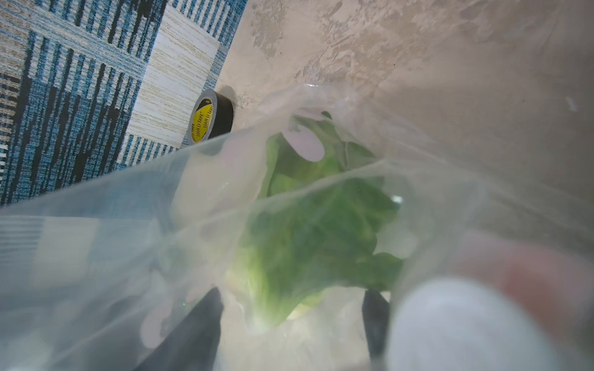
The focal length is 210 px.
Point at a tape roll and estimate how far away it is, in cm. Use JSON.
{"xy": [205, 112], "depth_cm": 39.7}
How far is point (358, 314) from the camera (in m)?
0.176
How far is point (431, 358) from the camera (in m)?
0.104
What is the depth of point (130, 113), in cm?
43.6
